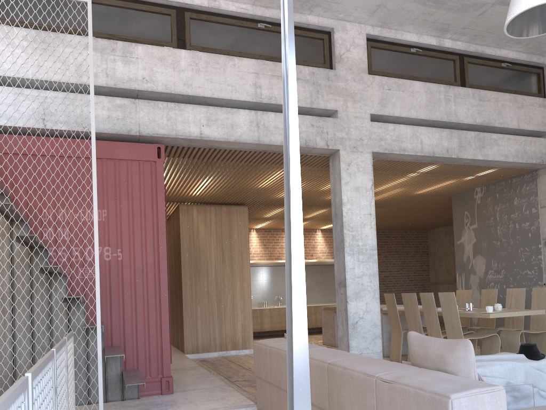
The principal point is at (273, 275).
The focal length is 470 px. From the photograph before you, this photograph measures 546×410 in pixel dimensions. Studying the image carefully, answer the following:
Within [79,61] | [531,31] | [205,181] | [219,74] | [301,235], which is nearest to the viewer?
[301,235]

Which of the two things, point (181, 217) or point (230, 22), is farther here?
point (181, 217)

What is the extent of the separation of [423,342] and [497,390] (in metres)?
0.65

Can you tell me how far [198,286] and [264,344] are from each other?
17.5ft

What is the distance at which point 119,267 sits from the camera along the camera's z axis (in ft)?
18.5

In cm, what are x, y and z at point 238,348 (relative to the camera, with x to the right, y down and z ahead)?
(-73, 155, 996)

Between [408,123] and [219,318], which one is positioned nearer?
[408,123]

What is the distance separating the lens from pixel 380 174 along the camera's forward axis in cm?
812

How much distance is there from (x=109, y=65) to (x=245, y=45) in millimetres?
1828

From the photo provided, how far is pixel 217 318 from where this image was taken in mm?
9834

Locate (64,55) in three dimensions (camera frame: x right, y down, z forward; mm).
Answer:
(-2418, -2542, 5416)

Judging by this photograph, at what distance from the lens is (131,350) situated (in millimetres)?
5622

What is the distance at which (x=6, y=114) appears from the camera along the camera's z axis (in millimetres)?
5184

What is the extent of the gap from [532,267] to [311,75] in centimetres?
529

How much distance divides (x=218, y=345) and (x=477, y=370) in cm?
615

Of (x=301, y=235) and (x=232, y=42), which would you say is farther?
(x=232, y=42)

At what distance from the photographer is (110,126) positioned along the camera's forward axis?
555 centimetres

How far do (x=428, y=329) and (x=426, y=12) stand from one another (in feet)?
15.0

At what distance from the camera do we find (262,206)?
10796mm

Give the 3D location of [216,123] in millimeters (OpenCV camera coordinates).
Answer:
(-728, -1952, 5992)

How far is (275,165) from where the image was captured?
23.9 feet

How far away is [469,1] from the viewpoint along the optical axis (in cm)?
638

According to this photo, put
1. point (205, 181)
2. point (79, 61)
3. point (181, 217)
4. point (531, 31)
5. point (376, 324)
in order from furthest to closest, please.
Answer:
1. point (181, 217)
2. point (205, 181)
3. point (376, 324)
4. point (79, 61)
5. point (531, 31)
